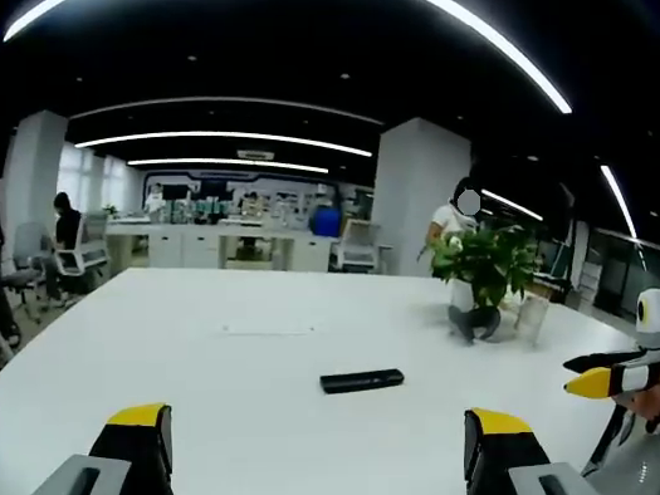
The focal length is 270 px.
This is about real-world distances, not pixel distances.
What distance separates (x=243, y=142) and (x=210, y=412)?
16.219 ft

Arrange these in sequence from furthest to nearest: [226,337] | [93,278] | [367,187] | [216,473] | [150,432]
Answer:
[367,187]
[93,278]
[226,337]
[216,473]
[150,432]

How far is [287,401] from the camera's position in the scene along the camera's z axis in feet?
1.110

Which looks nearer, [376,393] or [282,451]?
[282,451]

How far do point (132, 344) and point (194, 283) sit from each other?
44.0 centimetres

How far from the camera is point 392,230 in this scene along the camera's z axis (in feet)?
9.722

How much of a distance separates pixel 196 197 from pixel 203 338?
4.468 meters

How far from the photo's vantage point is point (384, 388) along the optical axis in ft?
1.285

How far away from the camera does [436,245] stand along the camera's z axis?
786 mm

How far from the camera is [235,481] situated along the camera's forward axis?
18.3 centimetres

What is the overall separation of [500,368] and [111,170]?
5051 mm

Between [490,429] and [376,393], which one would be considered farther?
[376,393]

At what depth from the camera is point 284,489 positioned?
0.186 metres

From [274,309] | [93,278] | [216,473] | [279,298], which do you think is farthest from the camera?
[93,278]

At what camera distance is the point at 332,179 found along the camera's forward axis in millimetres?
4974

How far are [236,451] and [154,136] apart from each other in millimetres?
4542

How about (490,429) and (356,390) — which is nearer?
(490,429)

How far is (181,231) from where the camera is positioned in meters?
2.219

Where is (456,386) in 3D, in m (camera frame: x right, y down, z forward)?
(0.238, 0.249, 0.401)

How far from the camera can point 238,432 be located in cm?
25.8

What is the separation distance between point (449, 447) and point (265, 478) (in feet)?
0.784

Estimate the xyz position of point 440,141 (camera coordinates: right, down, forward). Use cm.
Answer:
(122.9, -121.1, 263.3)

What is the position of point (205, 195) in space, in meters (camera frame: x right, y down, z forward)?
(-2.201, -0.976, 4.331)
